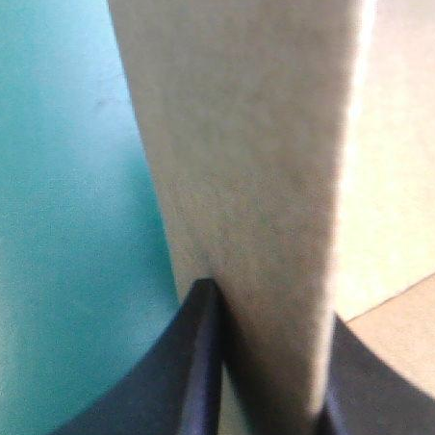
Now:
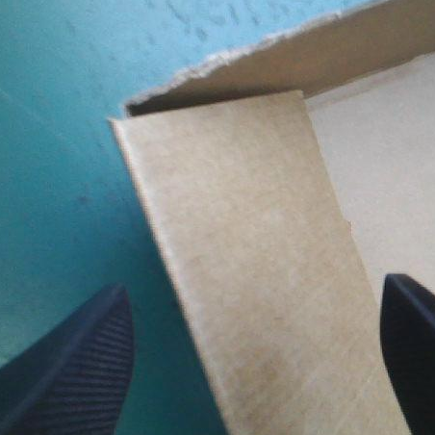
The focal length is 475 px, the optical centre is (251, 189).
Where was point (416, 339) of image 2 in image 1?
on the gripper
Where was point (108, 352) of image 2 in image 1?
on the gripper
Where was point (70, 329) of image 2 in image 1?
on the gripper
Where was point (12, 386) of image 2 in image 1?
on the gripper
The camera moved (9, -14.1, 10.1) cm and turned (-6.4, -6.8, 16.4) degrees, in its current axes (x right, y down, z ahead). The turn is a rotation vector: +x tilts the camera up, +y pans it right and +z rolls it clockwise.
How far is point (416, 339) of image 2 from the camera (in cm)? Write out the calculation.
In image 1: it moves with the camera, so can't triangulate
Estimated depth ≈ 9.7 cm
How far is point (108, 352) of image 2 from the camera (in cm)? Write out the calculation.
In image 1: it moves with the camera, so can't triangulate
Estimated depth ≈ 10.1 cm
